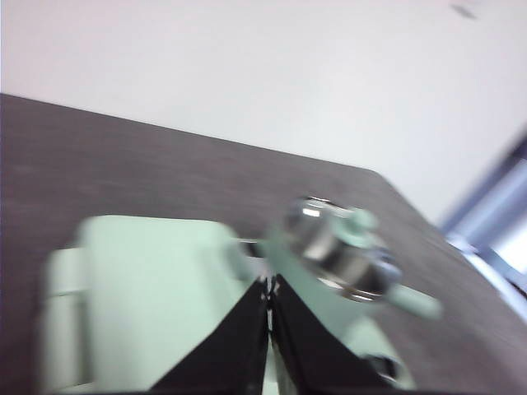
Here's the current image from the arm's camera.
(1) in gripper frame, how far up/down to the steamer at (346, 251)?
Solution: 12.4 cm down
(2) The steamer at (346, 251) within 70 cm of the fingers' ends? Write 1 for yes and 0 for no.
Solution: 1
